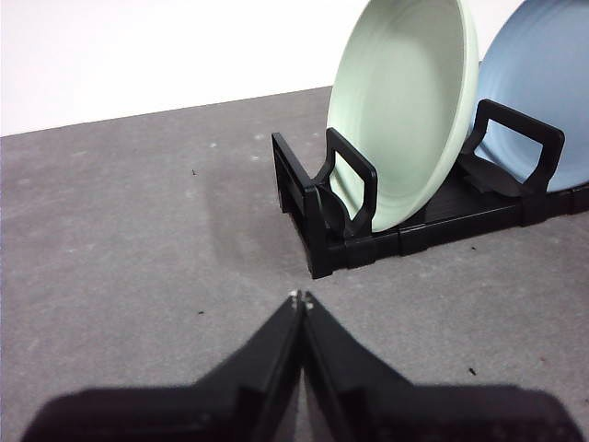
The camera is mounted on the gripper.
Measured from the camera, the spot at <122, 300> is 32 centimeters away.
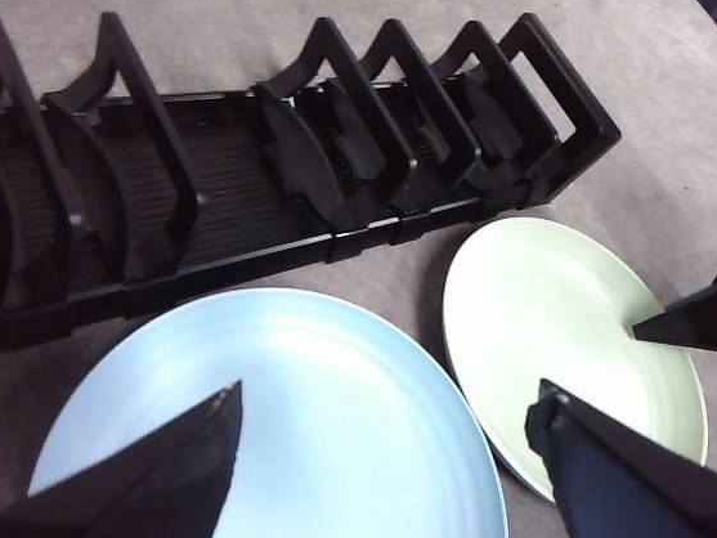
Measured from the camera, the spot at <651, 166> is 56 centimeters away.
